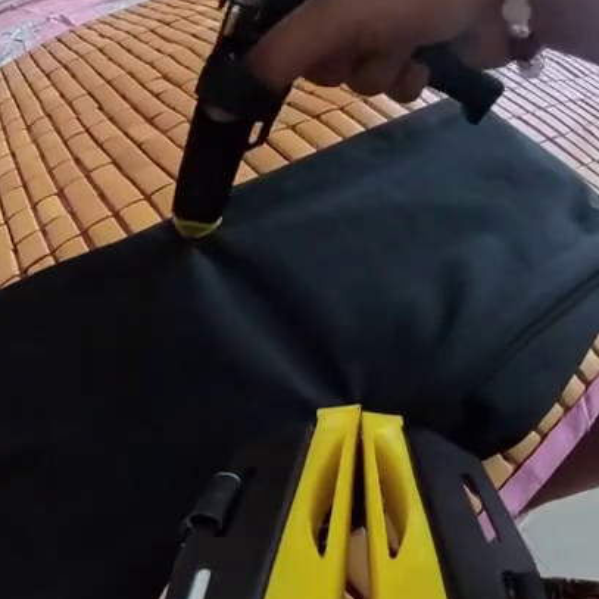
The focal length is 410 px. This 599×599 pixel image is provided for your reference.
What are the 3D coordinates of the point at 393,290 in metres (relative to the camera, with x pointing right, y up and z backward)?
(0.050, 0.006, -0.220)

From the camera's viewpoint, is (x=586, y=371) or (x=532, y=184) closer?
(x=586, y=371)

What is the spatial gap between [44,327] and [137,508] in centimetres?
12.2

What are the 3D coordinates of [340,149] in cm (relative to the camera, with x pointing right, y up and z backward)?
(2.7, 11.0, -30.0)

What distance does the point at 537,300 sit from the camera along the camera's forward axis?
0.220 m

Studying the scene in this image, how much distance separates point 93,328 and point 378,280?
0.157 meters

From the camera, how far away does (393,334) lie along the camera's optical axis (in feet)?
0.672

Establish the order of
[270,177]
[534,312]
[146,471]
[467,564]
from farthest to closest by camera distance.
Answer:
[270,177] → [534,312] → [146,471] → [467,564]

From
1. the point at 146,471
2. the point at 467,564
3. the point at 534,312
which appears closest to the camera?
the point at 467,564

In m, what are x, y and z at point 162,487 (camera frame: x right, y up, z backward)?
(-0.063, -0.079, -0.168)

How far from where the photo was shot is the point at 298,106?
1.147 feet

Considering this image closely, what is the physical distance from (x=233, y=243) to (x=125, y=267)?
0.064 m

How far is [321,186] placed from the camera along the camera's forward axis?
0.901ft

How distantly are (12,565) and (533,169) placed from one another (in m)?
0.415

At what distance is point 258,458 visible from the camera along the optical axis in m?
0.096

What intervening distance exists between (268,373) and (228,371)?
0.76 inches

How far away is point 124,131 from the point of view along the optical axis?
1.177 ft

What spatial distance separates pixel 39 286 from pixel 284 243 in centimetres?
15.4

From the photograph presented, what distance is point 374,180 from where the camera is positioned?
10.86 inches

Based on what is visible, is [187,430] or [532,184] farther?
[532,184]

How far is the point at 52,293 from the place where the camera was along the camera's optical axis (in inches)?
9.22

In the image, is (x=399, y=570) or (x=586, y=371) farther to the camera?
(x=586, y=371)

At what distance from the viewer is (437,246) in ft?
0.785
